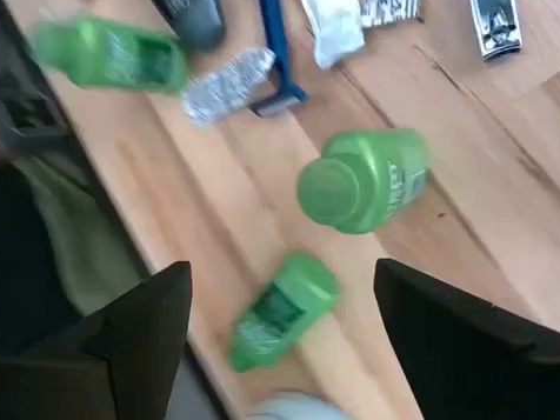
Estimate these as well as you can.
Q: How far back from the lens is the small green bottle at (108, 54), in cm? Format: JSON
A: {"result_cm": 20.8}
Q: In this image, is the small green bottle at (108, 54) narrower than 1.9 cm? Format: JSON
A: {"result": false}
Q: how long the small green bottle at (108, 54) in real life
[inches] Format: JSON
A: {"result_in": 3.6}
